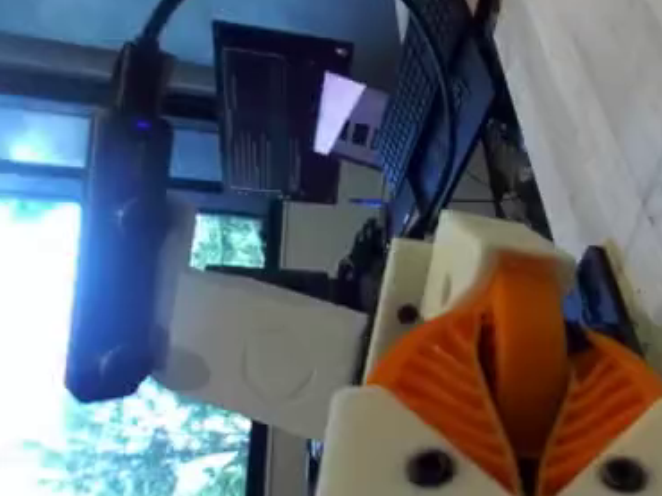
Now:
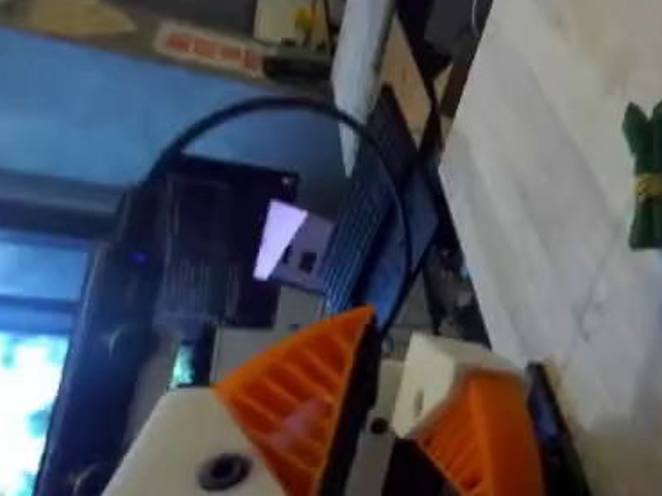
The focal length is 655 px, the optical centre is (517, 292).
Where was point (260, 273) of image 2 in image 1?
[320, 147]
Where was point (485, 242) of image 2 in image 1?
[544, 114]
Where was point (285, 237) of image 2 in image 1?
[343, 110]
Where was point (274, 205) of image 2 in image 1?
[329, 76]
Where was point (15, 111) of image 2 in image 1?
out of view
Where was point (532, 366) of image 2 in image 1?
[593, 249]
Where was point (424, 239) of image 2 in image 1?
[480, 110]
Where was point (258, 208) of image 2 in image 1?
[313, 80]
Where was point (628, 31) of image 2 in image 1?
out of view
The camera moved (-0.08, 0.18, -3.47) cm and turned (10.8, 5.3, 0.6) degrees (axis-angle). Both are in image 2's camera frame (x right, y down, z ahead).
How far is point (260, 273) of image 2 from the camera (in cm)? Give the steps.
Match in image 1: (320, 147)
Lens distortion: small
With the camera's turn undone = (320, 147) rotated by (-10.8, -5.3, -0.6) degrees = (256, 273)
Parallax in x = 256 - 260 = -4 px, too small to triangulate
Depth ~ 197.2 cm
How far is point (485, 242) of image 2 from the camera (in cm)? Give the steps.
Match in image 1: (544, 114)
Lens distortion: small
With the camera's turn undone = (544, 114) rotated by (-10.8, -5.3, -0.6) degrees = (482, 242)
Parallax in x = 482 - 485 = -3 px, too small to triangulate
Depth ~ 71.8 cm
